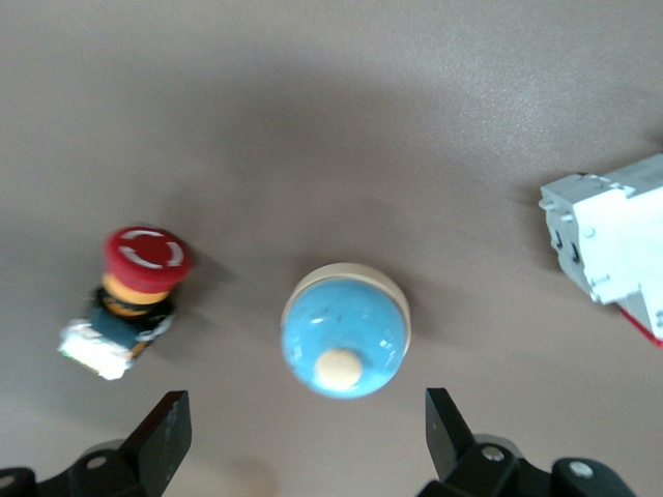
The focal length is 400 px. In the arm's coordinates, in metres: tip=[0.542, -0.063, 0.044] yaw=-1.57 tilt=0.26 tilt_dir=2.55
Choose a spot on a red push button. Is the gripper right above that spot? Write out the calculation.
Red push button: pixel (148, 259)
Where the gripper would land: (313, 374)
Offset right in the picture ≈ -0.079 m
Offset up in the picture ≈ 0.046 m
Picture right, in the arm's axes = (cos(yaw), sin(yaw)) = (cos(-1.57), sin(-1.57)) = (0.001, -1.000)
Picture up, in the arm's axes = (-sin(yaw), cos(yaw)) = (1.000, 0.001)
Move = offset right × picture right + offset up × picture up = -0.079 × (0.001, -1.000) + 0.046 × (1.000, 0.001) = (0.046, 0.079) m
New position = tip + move = (0.542, -0.063) + (0.046, 0.079) = (0.588, 0.016) m
Distance to move = √(0.046² + 0.079²) = 0.091 m
Lined up (within 0.02 m)? 0.091 ≥ 0.02, so no
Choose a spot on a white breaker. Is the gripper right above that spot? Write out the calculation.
White breaker: pixel (604, 220)
Where the gripper would land: (313, 374)
Offset right in the picture ≈ 0.107 m
Offset up in the picture ≈ 0.072 m
Picture right, in the arm's axes = (cos(yaw), sin(yaw)) = (cos(-1.57), sin(-1.57)) = (0.001, -1.000)
Picture up, in the arm's axes = (-sin(yaw), cos(yaw)) = (1.000, 0.001)
Move = offset right × picture right + offset up × picture up = 0.107 × (0.001, -1.000) + 0.072 × (1.000, 0.001) = (0.072, -0.107) m
New position = tip + move = (0.542, -0.063) + (0.072, -0.107) = (0.614, -0.170) m
Distance to move = √(0.072² + (-0.107)²) = 0.129 m
Lined up (within 0.02 m)? 0.129 ≥ 0.02, so no
